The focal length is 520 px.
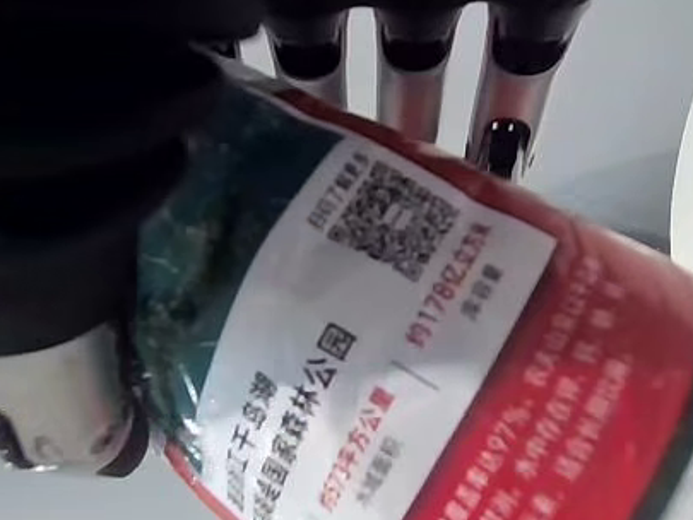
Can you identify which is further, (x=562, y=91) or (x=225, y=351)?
(x=562, y=91)

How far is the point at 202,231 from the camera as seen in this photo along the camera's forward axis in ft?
0.258

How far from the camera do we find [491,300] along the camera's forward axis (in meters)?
0.065

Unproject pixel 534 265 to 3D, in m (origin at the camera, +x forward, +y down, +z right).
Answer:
(0.065, 0.001, 0.024)

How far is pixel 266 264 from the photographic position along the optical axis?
0.077 metres

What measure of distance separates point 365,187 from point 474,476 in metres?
0.040

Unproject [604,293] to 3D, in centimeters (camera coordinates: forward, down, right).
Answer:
(6.2, 0.4, 3.1)

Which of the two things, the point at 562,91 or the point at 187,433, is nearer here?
the point at 187,433

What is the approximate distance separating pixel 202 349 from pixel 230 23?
4.4cm

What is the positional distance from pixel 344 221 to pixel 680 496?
5.6cm

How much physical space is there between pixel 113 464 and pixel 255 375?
0.040m

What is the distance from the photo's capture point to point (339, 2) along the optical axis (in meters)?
0.074

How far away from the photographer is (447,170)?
7.3 centimetres

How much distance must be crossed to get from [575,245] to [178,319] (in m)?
0.057

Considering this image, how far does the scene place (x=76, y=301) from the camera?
0.064m

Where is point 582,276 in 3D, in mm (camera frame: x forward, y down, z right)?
(63, 2, 29)

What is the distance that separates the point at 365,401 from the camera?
67 millimetres

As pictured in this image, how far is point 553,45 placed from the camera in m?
0.123

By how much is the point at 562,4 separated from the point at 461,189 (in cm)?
4.7

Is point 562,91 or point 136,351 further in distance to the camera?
point 562,91

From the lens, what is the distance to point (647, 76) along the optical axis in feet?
2.390
